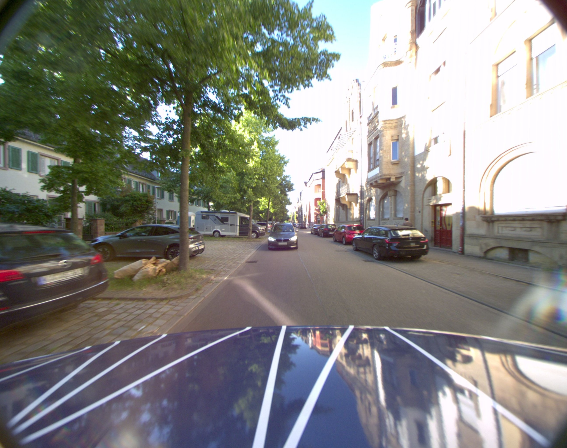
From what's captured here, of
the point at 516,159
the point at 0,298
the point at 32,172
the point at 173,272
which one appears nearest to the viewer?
the point at 0,298

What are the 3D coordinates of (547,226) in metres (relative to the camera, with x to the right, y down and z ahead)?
(7.74, 0.02, 5.86)

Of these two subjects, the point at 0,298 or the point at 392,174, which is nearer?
the point at 0,298

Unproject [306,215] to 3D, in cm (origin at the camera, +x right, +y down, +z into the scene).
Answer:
(779, -384, 7097)

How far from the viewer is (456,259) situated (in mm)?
8233

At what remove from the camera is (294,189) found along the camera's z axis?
1155 inches

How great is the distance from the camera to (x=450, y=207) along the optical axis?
9.90 m

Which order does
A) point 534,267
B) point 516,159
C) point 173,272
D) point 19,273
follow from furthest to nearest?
point 516,159 > point 534,267 > point 173,272 > point 19,273

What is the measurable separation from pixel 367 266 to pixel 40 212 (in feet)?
53.3

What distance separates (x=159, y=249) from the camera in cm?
734

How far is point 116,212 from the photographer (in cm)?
1766

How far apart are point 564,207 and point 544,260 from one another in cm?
162

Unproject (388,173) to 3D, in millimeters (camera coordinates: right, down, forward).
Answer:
(6657, -3411, 12790)

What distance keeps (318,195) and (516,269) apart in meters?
47.2

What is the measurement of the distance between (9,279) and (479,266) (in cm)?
1112

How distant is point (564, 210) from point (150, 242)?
13.2m

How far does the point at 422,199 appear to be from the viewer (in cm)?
1126

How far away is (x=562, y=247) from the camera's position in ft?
18.0

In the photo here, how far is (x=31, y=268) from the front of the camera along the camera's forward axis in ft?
8.39

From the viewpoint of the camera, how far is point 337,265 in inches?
307

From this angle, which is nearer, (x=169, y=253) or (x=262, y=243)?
(x=169, y=253)

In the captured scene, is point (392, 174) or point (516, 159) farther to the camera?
point (392, 174)

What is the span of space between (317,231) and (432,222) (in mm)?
15659
